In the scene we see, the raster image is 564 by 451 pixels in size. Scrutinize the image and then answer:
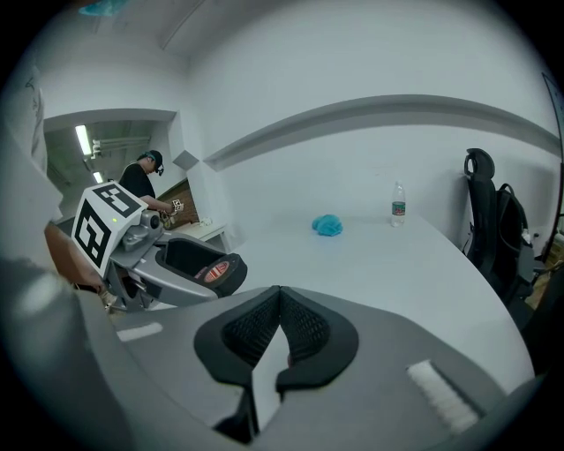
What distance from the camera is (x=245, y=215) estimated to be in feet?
4.561

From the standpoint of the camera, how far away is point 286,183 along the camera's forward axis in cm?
105.3

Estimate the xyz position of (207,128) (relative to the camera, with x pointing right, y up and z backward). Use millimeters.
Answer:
(-751, 984, -1072)

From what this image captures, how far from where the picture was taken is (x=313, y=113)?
71.5 cm

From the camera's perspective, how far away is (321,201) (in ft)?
3.194

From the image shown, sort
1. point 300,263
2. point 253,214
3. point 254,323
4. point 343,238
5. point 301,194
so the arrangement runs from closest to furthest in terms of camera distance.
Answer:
point 254,323 → point 300,263 → point 343,238 → point 301,194 → point 253,214

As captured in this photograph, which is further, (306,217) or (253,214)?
(253,214)

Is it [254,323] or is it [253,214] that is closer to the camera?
[254,323]

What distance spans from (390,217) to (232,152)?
4.655 ft

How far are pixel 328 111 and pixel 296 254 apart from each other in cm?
92.5

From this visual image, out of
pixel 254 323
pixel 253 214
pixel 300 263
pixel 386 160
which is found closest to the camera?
pixel 254 323

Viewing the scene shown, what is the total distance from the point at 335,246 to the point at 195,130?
67.78 inches

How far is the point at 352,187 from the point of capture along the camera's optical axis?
841 mm

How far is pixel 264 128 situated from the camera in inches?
33.87

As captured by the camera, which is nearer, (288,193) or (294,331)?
(294,331)

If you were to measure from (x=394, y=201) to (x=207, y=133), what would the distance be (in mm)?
1629

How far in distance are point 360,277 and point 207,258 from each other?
382mm

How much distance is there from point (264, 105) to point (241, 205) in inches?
37.04

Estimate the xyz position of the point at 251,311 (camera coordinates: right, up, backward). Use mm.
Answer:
(-17, -49, -67)

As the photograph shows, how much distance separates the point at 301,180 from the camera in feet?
3.250

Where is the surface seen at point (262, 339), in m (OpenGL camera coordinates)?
(-0.013, -0.079, -0.076)

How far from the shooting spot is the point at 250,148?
108.7 cm

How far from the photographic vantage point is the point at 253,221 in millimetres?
1364
